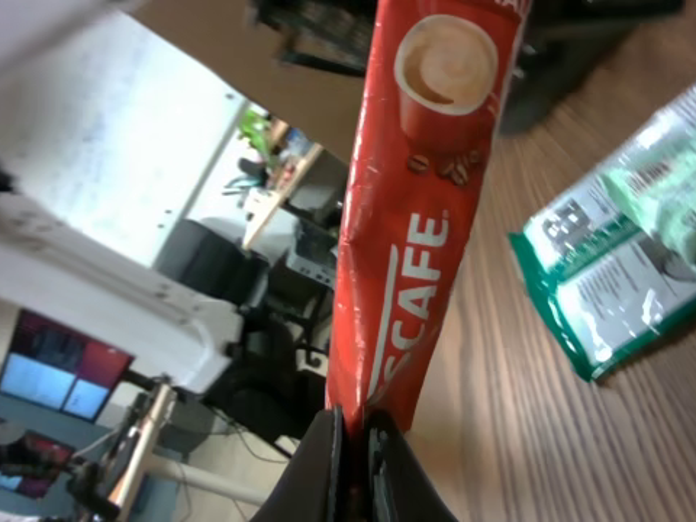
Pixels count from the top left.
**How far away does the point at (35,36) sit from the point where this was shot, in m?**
0.240 metres.

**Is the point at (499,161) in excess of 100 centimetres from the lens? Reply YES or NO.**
NO.

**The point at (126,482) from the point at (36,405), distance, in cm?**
57.7 centimetres.

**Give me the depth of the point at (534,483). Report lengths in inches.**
11.1 inches.

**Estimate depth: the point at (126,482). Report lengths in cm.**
128.2 centimetres.

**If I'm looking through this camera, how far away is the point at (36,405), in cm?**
161.2 centimetres.

